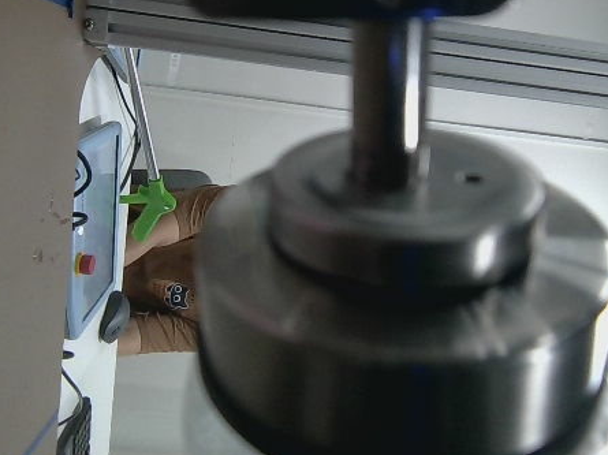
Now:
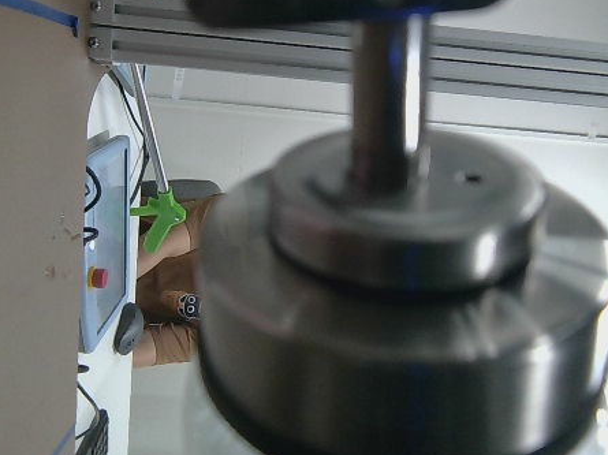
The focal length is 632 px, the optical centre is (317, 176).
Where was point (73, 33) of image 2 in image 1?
[68, 13]
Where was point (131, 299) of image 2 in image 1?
[118, 287]
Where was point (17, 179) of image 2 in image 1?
[7, 160]
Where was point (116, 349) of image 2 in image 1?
[101, 336]
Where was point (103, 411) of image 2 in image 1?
[86, 399]
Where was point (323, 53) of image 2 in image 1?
[321, 44]
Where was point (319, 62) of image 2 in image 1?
[316, 52]
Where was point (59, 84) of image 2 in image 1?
[52, 65]
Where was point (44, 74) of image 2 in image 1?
[37, 54]
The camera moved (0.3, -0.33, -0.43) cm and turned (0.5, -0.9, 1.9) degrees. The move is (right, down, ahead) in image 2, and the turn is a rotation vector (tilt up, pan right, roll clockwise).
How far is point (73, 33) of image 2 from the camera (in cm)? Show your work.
Same point in image 1: (68, 13)
Lens distortion: small
Corrected for the turn = (68, 13) rotated by (-0.5, 0.9, -1.9) degrees = (75, 28)
Shift in y = 28 − 33 = -5 px, too small to triangulate
Depth by eye ≈ 54.5 cm
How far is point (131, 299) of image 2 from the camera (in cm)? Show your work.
Same point in image 1: (118, 287)
Lens distortion: small
Corrected for the turn = (118, 287) rotated by (-0.5, 0.9, -1.9) degrees = (132, 299)
Shift in x = 132 − 131 = 1 px, too small to triangulate
Depth by eye ≈ 130.2 cm
